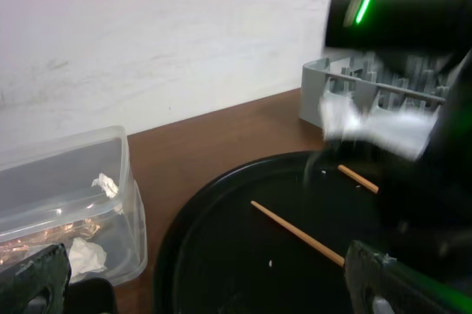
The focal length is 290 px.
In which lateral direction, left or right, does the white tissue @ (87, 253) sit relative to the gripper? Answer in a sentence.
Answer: In the photo, the white tissue @ (87, 253) is found to the left of the gripper.
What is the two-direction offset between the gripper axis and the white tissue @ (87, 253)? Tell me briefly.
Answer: Move 12.4 cm to the left and 14.3 cm down.
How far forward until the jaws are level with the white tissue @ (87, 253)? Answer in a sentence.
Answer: Ignoring sideways offset, the white tissue @ (87, 253) is ahead of the fingertips along the gripper's pointing direction by 14.6 cm.
